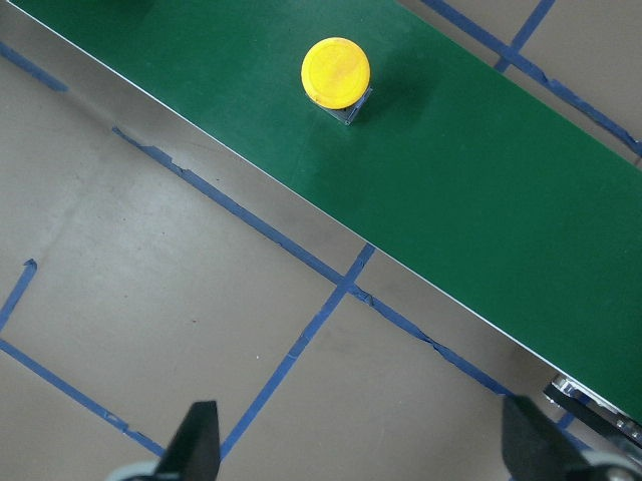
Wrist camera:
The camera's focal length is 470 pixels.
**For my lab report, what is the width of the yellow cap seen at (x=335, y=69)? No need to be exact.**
Somewhere near 4 cm.

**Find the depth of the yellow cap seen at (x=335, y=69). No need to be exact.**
Somewhere near 25 cm.

